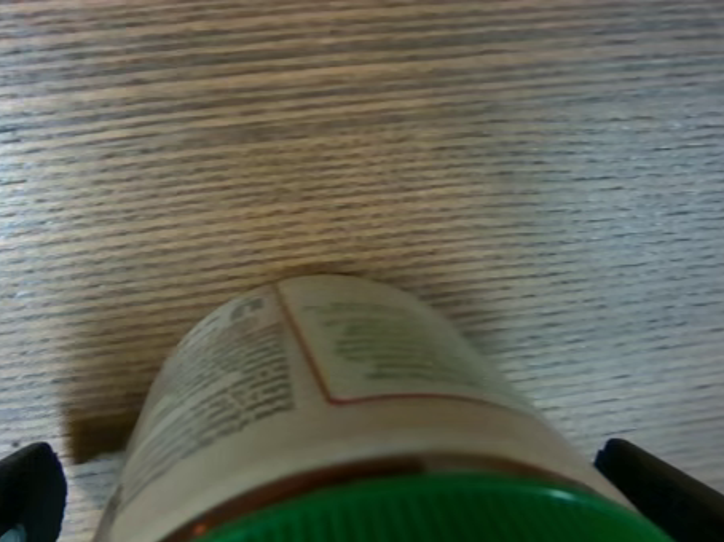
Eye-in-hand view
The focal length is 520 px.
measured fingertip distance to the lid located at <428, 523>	4.8 centimeters
